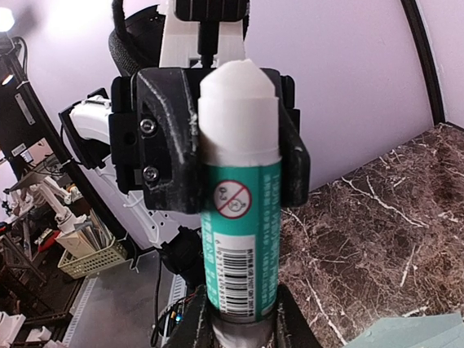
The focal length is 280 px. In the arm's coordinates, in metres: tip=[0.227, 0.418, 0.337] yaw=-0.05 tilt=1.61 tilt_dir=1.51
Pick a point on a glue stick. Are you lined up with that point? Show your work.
Glue stick: at (241, 228)
Spot straight below the gripper: below the picture
Offset right in the picture ~ 0.016 m
Offset up in the picture ~ -0.009 m, after correcting for the viewing angle (in raw pixels, the point is above the landing spot)
Picture right, in the arm's axes = (cos(yaw), sin(yaw)) = (cos(-0.05), sin(-0.05)) = (0.999, -0.050)
Picture up, in the arm's axes = (-sin(yaw), cos(yaw)) = (0.050, 0.999)
Move = offset right * picture right + offset up * picture up = 0.016 * (0.999, -0.050) + (-0.009) * (0.050, 0.999) = (0.016, -0.010) m
Target = tip + move = (0.227, 0.418) + (0.016, -0.010) = (0.243, 0.408) m
Distance to move = sqrt(0.016**2 + (-0.010)**2) = 0.019 m
Lined up (within 0.02 m)? 0.019 < 0.02, so yes
